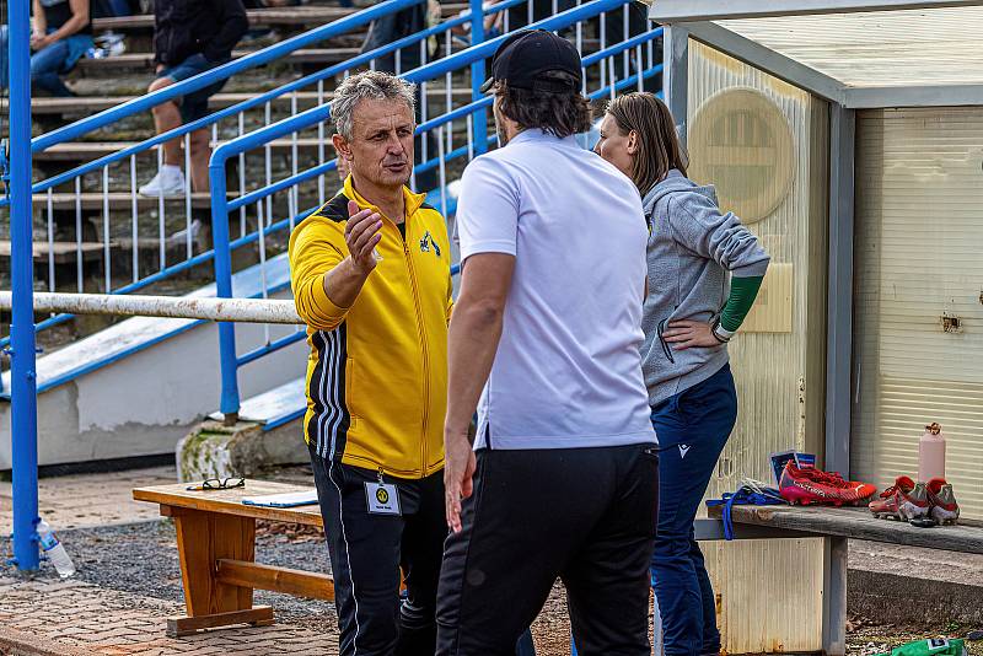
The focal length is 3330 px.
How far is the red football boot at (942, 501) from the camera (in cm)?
1003.1
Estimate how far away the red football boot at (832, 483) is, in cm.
1068.0
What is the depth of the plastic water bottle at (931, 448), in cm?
1110.9
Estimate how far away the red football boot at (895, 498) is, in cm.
1013.3
